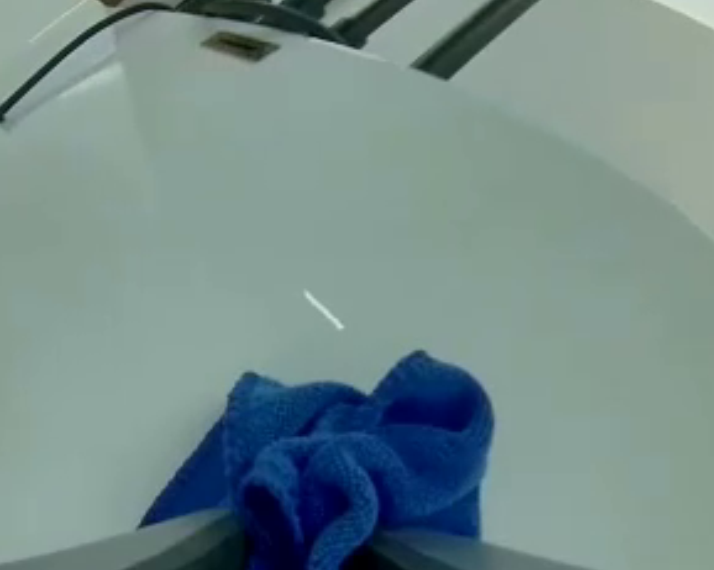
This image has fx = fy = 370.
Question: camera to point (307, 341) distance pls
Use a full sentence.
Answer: Looking through the camera, point (307, 341) is about 5.6 inches away.

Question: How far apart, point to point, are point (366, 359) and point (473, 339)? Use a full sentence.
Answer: The 3D distance between point (366, 359) and point (473, 339) comes to 1.5 inches.

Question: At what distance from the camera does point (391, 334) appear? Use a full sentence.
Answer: Point (391, 334) is at a depth of 5.4 inches.

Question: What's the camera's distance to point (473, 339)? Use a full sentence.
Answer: The scene depth at point (473, 339) is 5.2 inches.

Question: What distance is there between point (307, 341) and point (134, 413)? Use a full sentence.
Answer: Measured point to point, point (307, 341) and point (134, 413) are 3.3 inches apart.

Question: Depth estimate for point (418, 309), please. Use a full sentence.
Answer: The image puts point (418, 309) at a depth of 5.5 inches.

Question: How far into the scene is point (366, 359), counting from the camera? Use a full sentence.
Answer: The estimated depth of point (366, 359) from the camera is 5.3 inches.

